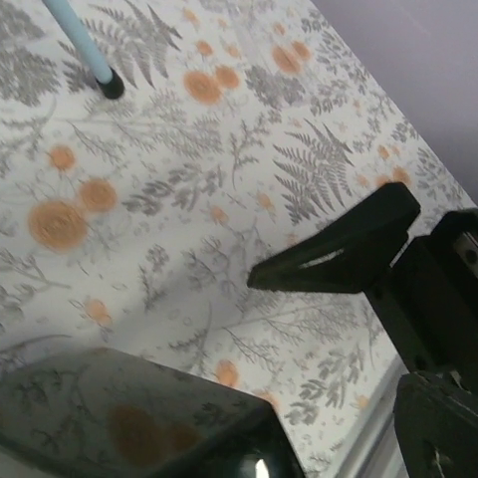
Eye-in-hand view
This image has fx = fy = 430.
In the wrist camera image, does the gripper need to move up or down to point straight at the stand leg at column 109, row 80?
up
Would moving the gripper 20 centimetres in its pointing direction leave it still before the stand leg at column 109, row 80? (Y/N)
Y
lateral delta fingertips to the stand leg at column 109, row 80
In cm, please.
6.7 centimetres left
